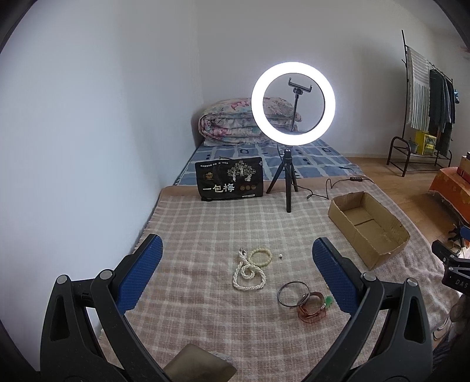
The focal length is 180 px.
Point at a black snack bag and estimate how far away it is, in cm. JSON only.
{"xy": [229, 179], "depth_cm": 63.8}
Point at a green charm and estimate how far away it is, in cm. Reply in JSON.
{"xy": [328, 300], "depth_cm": 29.2}
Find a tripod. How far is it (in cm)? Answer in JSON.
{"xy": [289, 188], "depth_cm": 58.7}
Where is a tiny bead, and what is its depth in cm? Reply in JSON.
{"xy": [281, 256], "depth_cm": 42.2}
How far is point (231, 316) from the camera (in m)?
0.29
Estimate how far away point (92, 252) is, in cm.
29.5
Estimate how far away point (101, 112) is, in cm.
33.2
